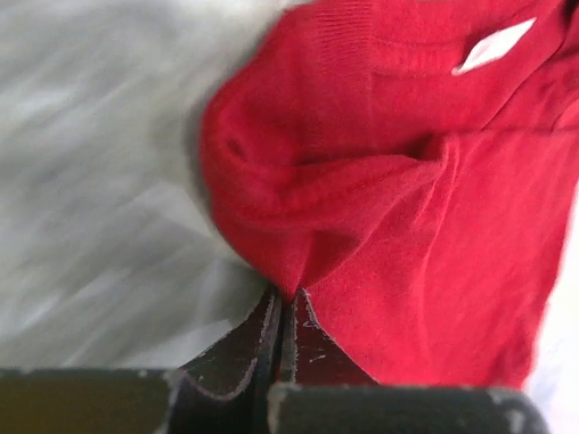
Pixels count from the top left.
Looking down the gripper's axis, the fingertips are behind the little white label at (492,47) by 10 cm.
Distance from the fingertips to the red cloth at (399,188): 6 cm.
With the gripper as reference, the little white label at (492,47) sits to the right.
